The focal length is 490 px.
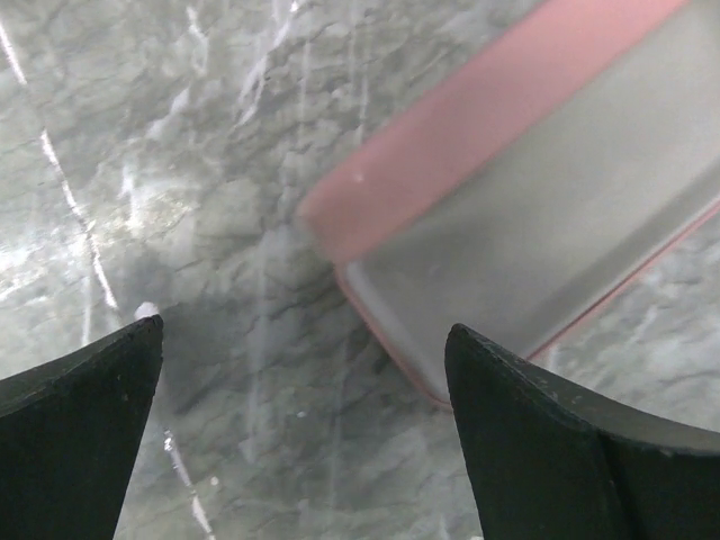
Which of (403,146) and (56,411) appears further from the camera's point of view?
(403,146)

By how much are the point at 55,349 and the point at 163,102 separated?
83mm

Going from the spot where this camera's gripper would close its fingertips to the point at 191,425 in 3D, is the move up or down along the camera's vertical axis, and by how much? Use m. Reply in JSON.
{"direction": "down", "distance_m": 0.033}

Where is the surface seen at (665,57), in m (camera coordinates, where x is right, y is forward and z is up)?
(0.105, 0.176, 0.073)

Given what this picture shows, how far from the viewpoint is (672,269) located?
0.185 metres

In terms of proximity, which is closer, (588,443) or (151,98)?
(588,443)

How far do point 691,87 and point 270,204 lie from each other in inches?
6.04

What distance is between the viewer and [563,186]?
0.173 m

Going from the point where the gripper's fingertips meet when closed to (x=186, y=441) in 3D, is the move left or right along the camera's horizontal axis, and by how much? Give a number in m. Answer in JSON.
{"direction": "left", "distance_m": 0.039}

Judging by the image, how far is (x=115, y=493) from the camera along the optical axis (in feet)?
0.366

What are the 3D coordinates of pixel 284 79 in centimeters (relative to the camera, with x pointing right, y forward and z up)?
(-2.4, 15.0, 5.9)

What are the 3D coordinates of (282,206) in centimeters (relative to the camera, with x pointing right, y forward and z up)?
(-2.5, 15.4, 2.0)

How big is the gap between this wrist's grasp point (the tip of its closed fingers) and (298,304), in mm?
12

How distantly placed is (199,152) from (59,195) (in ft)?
0.145

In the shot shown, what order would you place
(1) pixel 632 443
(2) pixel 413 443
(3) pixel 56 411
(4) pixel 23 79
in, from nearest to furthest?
(1) pixel 632 443, (3) pixel 56 411, (4) pixel 23 79, (2) pixel 413 443

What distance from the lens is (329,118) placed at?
154 millimetres

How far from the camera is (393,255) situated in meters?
0.163

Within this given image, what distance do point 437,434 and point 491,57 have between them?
12.9 centimetres

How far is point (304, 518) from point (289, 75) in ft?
0.483

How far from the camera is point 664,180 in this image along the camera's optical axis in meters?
0.181

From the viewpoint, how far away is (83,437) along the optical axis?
96 millimetres

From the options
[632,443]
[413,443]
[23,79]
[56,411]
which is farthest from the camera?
[413,443]

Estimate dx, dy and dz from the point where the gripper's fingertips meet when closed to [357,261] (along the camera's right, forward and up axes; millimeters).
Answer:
(16, 12, 21)

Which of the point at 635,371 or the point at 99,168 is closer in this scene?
the point at 99,168

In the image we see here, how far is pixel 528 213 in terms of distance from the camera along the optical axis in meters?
0.171

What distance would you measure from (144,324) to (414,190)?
0.093 m

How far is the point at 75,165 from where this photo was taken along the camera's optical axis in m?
0.140
